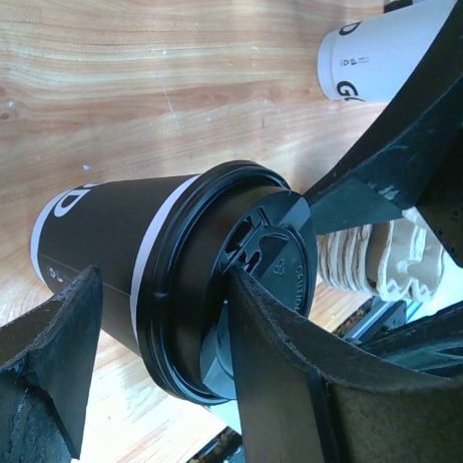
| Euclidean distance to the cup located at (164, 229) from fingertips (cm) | 2.1 |
